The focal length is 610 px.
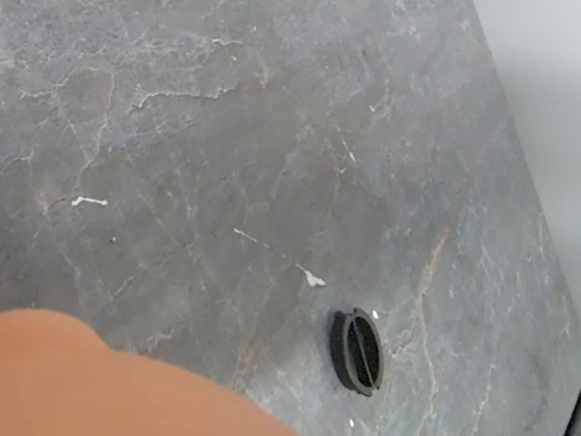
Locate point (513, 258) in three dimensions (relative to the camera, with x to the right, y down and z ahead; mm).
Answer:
(158, 24, 560)

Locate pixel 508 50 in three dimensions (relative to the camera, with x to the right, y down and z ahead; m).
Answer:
(0.201, -0.159, 0.686)

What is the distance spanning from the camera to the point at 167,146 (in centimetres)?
22.9

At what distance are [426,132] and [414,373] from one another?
161 millimetres

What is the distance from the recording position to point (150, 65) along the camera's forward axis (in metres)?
0.228

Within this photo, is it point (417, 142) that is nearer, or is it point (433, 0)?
point (417, 142)

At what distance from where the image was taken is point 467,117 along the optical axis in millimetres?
545

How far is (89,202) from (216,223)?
0.066 metres

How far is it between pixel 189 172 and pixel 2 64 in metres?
0.089

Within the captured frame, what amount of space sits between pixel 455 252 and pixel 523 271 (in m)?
0.132

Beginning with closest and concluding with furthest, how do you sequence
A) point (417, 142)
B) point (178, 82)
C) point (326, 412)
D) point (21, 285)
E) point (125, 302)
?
point (21, 285) < point (125, 302) < point (178, 82) < point (326, 412) < point (417, 142)

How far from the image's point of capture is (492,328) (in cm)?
48.6

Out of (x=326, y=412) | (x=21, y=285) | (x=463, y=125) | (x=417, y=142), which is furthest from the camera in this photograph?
(x=463, y=125)

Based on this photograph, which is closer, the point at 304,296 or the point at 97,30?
the point at 97,30

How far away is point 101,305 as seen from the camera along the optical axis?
189mm

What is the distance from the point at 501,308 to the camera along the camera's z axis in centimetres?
50.9

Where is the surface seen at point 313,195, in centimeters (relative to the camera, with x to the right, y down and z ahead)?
(0.8, -1.1, 31.7)

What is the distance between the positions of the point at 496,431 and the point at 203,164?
284 mm

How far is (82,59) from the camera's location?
0.198m

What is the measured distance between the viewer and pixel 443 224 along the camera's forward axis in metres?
0.453

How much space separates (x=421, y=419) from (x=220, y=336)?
0.163 meters

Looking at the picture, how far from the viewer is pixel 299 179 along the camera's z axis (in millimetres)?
309

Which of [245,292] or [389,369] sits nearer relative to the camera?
[245,292]
